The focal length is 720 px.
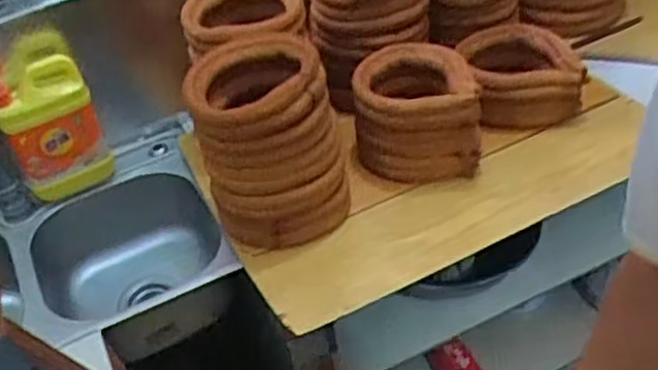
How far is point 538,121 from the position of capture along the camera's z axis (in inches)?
49.85

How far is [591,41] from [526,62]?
0.199m

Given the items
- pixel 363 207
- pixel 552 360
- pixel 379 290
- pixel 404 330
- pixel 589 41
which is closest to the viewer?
pixel 379 290

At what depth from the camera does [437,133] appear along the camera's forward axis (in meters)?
1.131

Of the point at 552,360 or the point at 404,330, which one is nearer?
the point at 404,330

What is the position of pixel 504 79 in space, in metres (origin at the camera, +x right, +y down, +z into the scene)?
(0.299, -0.179, 1.252)

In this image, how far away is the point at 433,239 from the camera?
1.111m

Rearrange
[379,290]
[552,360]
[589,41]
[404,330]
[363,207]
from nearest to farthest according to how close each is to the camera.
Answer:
[379,290] < [363,207] < [404,330] < [589,41] < [552,360]

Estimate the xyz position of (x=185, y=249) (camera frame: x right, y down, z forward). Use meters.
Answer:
(-0.286, 0.129, 1.430)

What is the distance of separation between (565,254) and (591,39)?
17.18 inches

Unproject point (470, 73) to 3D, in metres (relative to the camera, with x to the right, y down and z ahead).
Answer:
(0.240, -0.189, 1.247)

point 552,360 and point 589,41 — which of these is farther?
point 552,360

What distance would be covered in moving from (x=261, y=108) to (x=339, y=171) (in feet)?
0.697

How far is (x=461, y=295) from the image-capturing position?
4.291 feet

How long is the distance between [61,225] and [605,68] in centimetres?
110.4

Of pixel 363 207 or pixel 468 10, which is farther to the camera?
pixel 468 10

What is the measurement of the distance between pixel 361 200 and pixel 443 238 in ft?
0.466

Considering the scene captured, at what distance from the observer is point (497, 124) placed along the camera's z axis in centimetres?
123.3

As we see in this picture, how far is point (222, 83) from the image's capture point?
109.9 centimetres

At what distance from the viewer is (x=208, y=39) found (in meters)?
1.078

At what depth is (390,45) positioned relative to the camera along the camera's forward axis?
3.950ft

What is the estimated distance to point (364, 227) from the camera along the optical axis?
3.767 feet

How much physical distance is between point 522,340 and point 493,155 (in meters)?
0.496
